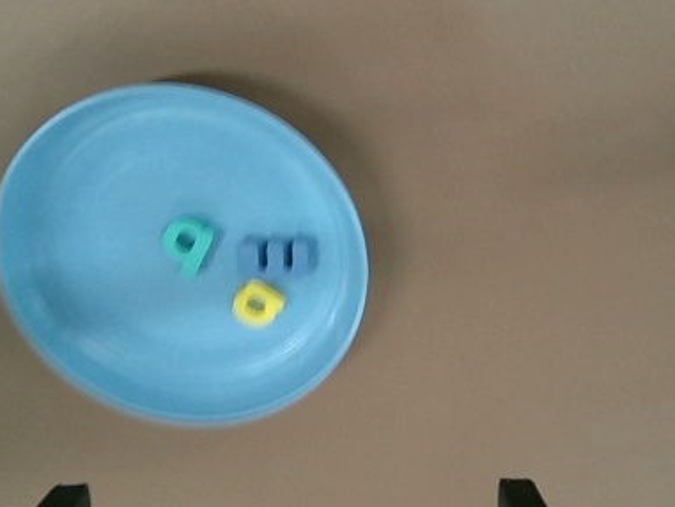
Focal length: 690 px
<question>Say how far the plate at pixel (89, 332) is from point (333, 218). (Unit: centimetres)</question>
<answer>15.8 cm.</answer>
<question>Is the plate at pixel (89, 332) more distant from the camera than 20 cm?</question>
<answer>Yes.</answer>
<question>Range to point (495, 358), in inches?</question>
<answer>16.1 in.</answer>
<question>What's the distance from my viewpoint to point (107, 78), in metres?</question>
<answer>0.344 m.</answer>
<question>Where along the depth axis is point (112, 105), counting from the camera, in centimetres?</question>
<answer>33.3 cm.</answer>
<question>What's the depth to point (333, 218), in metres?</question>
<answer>0.363 m.</answer>
